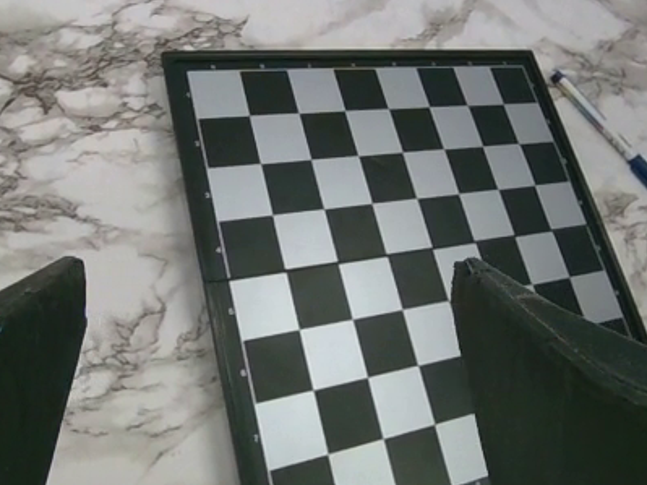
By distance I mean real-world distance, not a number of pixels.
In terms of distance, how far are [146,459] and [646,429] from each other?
322 millimetres

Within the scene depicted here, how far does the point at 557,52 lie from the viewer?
0.581 meters

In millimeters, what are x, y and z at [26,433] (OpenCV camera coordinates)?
(-53, 34, 114)

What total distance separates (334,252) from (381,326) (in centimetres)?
5.5

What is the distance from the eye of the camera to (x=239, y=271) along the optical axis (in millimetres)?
379

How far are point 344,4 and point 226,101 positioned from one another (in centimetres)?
16.0

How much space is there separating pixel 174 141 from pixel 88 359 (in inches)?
5.81

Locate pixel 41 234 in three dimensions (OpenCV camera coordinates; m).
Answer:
(-0.165, -0.005, 0.364)

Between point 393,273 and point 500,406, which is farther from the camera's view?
point 393,273

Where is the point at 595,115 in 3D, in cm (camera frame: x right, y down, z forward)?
(24.3, -11.3, 56.8)

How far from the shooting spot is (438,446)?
1.280ft

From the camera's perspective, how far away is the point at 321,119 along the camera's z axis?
0.435m

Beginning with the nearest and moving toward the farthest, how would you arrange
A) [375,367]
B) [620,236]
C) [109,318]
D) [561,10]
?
[109,318] → [375,367] → [620,236] → [561,10]

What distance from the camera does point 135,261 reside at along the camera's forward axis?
379 millimetres

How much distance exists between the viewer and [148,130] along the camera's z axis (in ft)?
1.340

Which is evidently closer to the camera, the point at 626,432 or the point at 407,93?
the point at 626,432

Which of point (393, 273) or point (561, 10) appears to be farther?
point (561, 10)

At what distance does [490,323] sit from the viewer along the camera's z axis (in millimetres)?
125

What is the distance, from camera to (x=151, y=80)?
0.421 metres

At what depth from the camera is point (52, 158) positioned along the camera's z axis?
0.380m

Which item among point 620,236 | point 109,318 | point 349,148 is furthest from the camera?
point 620,236

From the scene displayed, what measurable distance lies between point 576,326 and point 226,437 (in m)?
0.299

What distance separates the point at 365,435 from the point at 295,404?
1.78 inches
